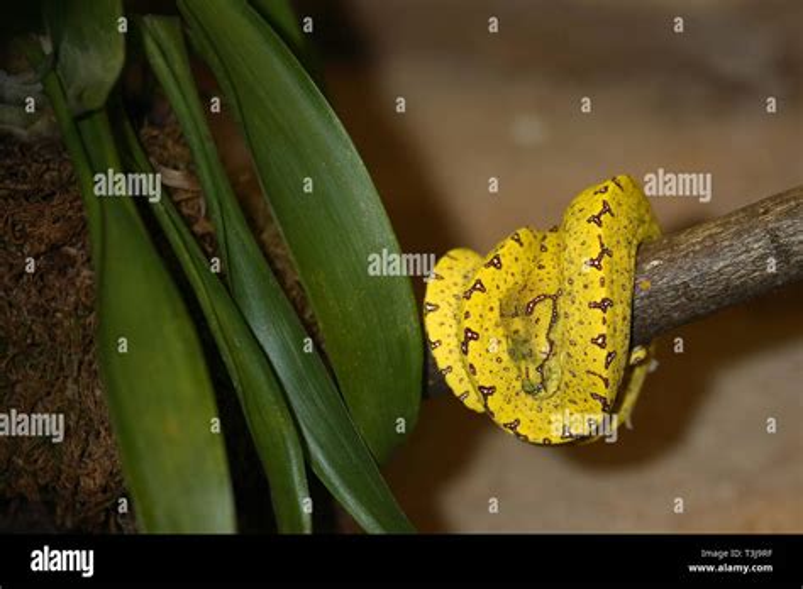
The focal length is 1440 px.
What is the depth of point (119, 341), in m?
0.391
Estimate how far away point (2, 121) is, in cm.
49.6
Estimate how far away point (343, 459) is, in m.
0.432
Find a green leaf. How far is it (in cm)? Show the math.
Pixel: (276, 313)
Edge pixels: (149, 19), (373, 527)
Size in pixels = sqrt((373 - 149)**2 + (527 - 19)**2) = 555 px
Physical size ~ 17.0 cm
Distance = focal length * physical size / size in pixels = 1440 * 17.0 / 555 = 44.1 cm
